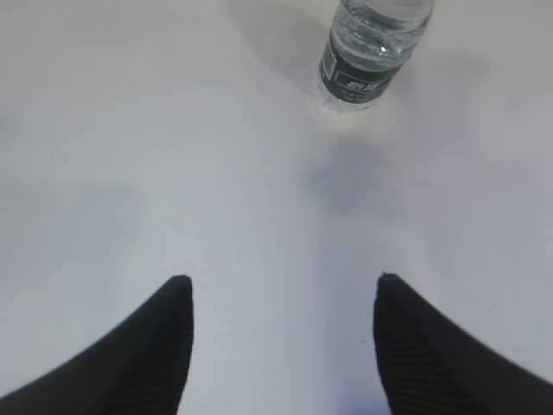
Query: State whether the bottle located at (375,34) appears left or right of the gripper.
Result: Right
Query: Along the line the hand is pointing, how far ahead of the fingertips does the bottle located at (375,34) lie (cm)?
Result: Approximately 16.8 centimetres
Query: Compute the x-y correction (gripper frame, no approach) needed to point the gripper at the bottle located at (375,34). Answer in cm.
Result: Right: 5.5 centimetres; up: 7.0 centimetres
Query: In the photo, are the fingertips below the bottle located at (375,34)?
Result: Yes
